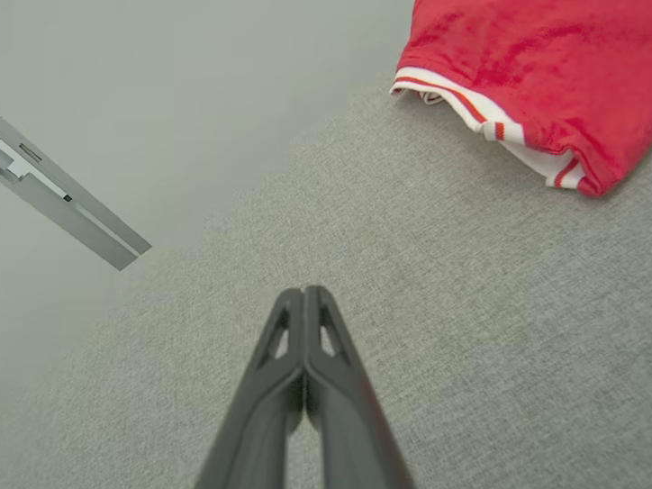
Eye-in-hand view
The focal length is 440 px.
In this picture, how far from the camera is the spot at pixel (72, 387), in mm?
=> 326 mm
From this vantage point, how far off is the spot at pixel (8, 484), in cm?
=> 28.6 cm
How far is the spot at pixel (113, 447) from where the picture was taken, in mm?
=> 250 mm
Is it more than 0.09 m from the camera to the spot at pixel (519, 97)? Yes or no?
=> yes
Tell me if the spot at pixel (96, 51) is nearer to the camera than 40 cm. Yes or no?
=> no
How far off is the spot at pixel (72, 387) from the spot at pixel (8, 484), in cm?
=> 7.6 cm
